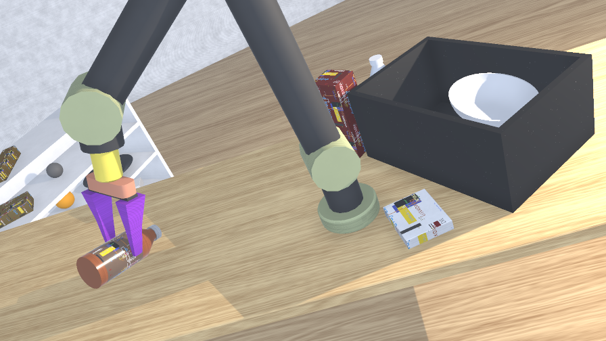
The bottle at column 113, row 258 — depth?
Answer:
0.914 m
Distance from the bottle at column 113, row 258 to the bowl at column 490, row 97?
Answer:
0.774 m
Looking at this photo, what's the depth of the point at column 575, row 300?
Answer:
1.487 m
